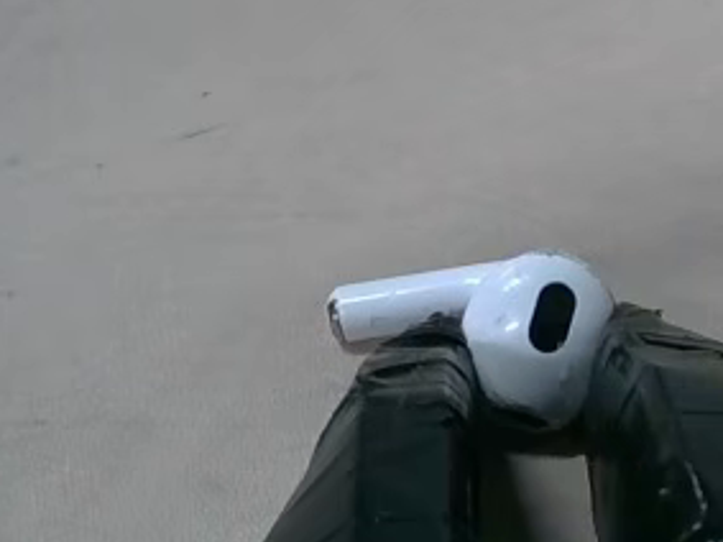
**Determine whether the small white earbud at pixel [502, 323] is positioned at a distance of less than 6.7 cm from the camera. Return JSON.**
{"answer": false}

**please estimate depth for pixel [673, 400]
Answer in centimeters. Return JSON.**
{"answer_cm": 7.2}

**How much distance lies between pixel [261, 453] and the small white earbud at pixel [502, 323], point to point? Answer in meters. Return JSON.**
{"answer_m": 0.031}

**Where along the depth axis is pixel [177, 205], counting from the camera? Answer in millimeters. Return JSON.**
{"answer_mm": 128}

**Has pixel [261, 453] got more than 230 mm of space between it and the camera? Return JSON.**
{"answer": false}

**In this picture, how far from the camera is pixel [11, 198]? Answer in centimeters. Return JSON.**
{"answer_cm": 13.3}

